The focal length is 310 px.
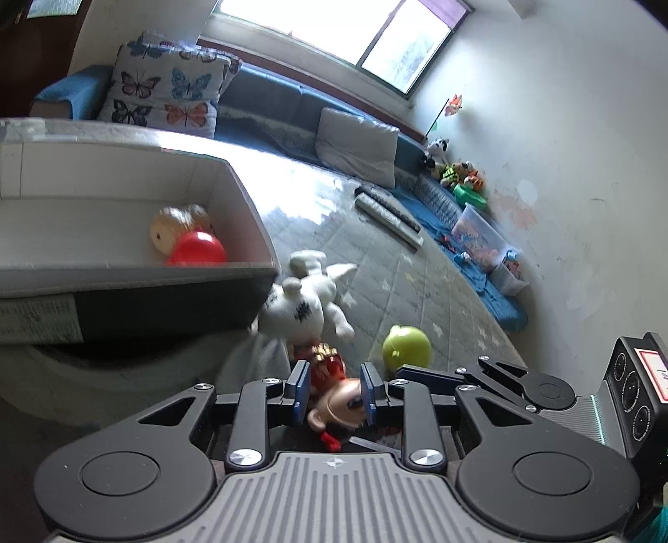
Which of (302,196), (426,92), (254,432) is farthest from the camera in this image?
(426,92)

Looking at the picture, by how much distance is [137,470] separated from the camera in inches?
1.92

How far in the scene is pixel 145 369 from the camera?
0.183 m

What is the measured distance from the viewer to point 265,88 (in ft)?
4.907

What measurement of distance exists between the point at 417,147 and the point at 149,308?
2446mm

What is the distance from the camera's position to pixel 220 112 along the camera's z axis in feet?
4.768

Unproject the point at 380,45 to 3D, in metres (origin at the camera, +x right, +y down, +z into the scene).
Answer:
(0.407, -2.303, 2.182)

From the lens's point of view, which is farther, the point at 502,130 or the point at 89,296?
the point at 502,130

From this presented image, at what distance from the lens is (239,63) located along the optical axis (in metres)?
1.249

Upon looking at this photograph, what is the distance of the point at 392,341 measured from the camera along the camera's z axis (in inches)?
11.35

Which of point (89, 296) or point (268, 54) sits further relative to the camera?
point (268, 54)

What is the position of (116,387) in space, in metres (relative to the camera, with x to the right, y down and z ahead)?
(-0.147, 0.063, 0.161)

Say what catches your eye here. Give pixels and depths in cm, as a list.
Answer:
- beige toy (171,228): 23.9 cm
- small doll (336,403): 19.4 cm
- red ball (196,249): 22.6 cm
- grey box (125,276): 14.5 cm

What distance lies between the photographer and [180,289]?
17.5cm

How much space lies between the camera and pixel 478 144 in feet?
6.758

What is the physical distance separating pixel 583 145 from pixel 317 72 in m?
2.111

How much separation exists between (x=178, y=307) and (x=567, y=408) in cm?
26.8

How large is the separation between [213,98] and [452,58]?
2.348m
